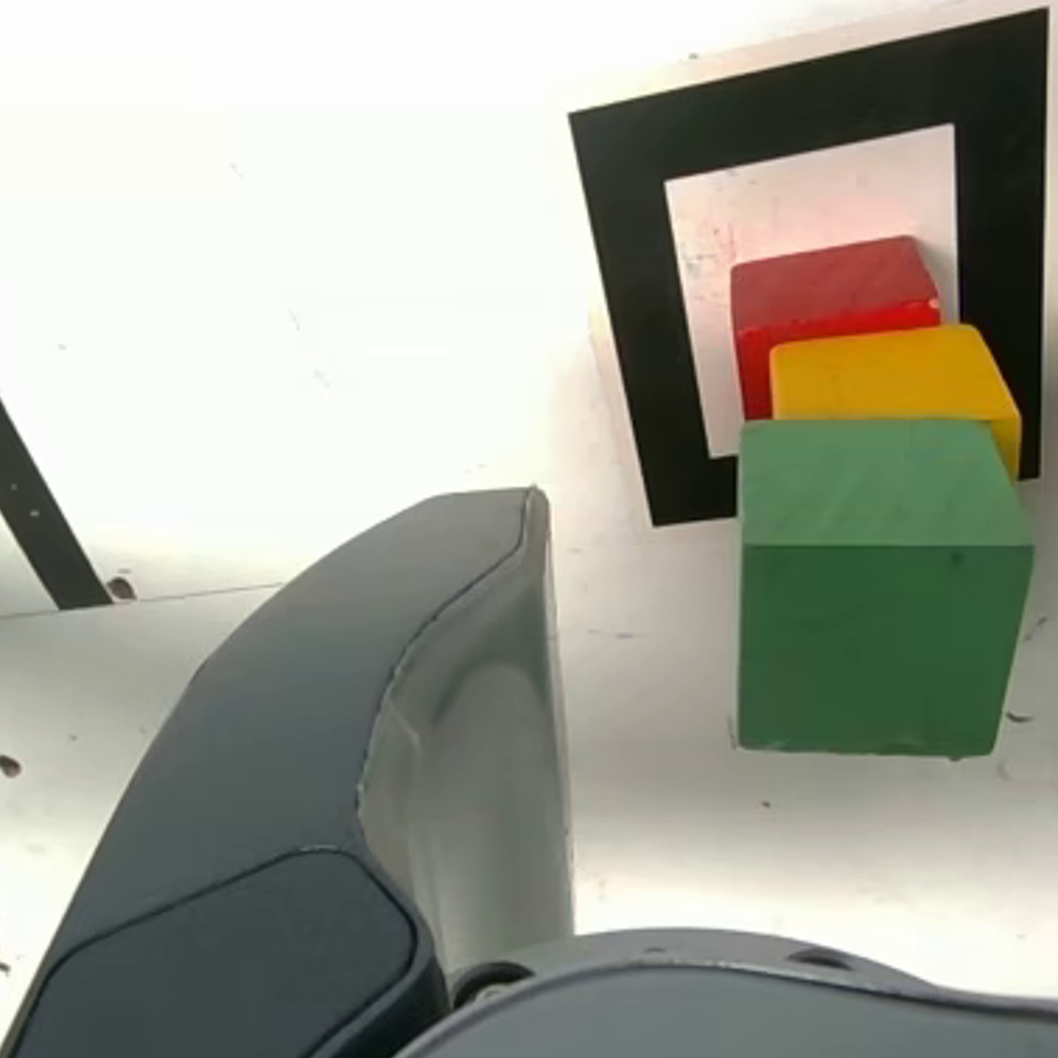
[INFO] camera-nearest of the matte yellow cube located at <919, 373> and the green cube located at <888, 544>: the green cube
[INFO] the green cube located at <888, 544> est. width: 3.9 centimetres
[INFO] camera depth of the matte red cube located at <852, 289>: 22.4 centimetres
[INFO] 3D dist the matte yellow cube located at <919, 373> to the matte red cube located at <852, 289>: 3.5 centimetres
